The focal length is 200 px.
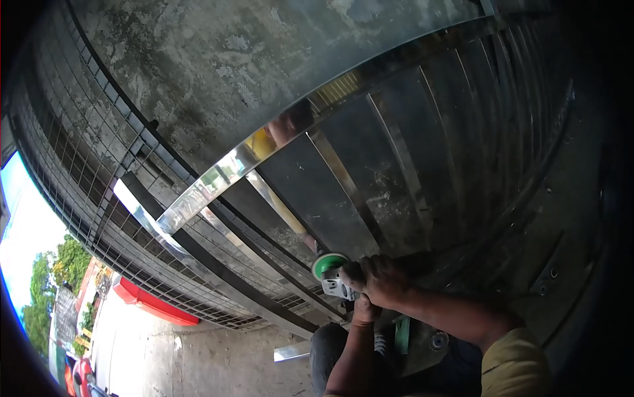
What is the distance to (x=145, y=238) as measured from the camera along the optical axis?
1.866 ft

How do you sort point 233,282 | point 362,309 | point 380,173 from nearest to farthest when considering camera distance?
point 362,309, point 233,282, point 380,173

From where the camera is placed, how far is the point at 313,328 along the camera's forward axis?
59.6cm

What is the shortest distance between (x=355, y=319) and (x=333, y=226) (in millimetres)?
421

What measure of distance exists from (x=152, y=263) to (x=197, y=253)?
0.432m

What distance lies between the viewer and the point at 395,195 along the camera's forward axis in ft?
2.417

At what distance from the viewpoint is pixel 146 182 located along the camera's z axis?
1.658 ft

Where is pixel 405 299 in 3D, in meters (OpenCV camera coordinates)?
(0.187, 0.204, 0.307)

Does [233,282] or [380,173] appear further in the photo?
[380,173]

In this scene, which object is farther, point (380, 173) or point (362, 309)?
point (380, 173)

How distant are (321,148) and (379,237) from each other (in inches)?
10.08

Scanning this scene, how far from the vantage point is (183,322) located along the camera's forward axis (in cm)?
128.7

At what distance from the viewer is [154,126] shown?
35.5 cm

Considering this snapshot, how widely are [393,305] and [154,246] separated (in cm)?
79.5

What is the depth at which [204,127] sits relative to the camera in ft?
1.572

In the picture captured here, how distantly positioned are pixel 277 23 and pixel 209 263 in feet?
1.956

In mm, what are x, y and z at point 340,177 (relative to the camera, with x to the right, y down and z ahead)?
(66, -24, 379)

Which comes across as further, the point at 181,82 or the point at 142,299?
the point at 142,299

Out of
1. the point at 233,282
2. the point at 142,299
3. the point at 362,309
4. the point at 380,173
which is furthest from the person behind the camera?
the point at 142,299

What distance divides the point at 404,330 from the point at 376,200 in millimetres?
565

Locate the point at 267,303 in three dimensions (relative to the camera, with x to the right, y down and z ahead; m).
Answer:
(-0.108, 0.321, 0.510)

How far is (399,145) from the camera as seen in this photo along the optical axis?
0.358 metres

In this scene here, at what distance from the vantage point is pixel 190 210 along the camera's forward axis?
1.162ft
